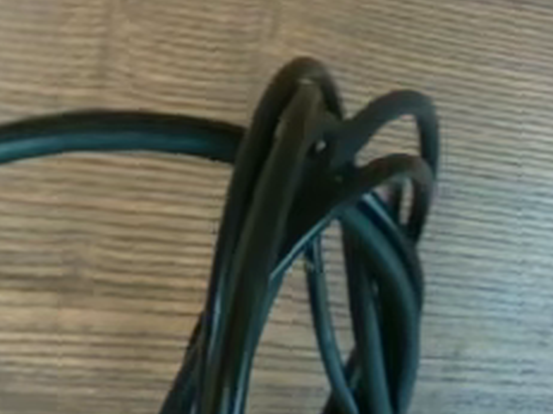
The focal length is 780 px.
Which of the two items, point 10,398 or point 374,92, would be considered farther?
point 374,92

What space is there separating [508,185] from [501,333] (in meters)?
0.041

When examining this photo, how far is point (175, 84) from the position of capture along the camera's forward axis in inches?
7.12

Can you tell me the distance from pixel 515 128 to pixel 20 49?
0.128 m

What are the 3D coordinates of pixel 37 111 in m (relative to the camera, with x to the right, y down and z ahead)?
(-0.054, -0.022, 0.171)

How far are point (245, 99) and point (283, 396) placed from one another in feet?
0.247

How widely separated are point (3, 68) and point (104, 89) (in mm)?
23

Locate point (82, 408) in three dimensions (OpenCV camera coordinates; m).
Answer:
(-0.046, 0.048, 0.182)

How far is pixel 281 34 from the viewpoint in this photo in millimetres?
188

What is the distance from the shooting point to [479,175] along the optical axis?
209mm

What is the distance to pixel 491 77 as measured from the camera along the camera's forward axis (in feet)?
0.680

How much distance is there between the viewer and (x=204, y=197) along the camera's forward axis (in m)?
0.186

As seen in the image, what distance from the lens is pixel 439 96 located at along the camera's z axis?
20.3 cm

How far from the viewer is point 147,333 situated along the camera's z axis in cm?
18.5

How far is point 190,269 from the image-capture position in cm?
18.7
